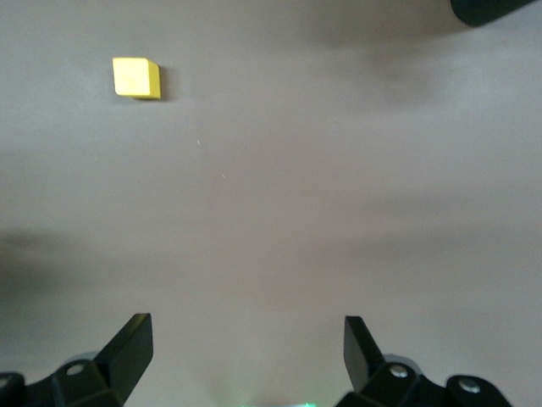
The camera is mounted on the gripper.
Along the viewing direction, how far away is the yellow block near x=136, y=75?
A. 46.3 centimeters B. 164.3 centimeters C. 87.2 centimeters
A
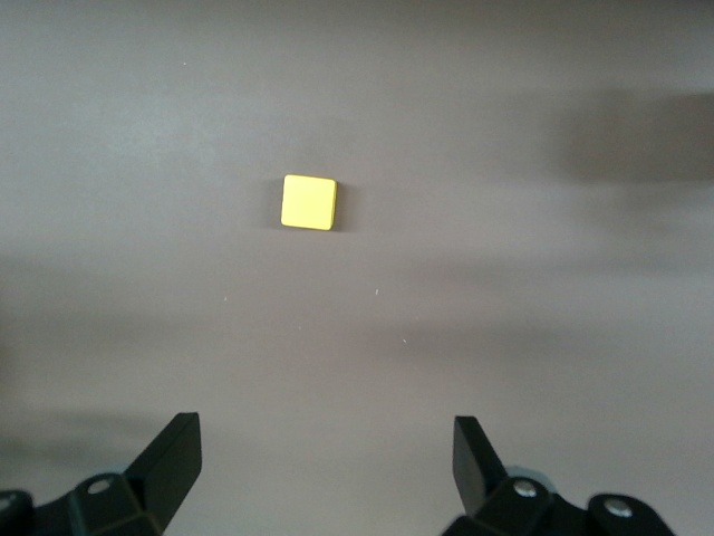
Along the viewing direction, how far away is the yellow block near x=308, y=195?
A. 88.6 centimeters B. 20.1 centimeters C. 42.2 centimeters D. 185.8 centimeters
C
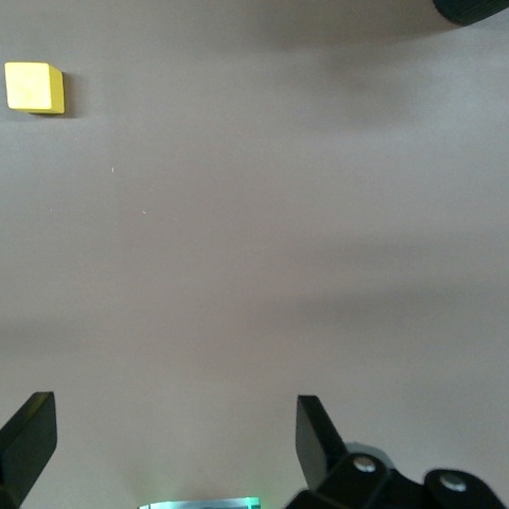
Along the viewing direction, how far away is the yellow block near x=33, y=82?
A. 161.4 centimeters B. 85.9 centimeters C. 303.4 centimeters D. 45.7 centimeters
D
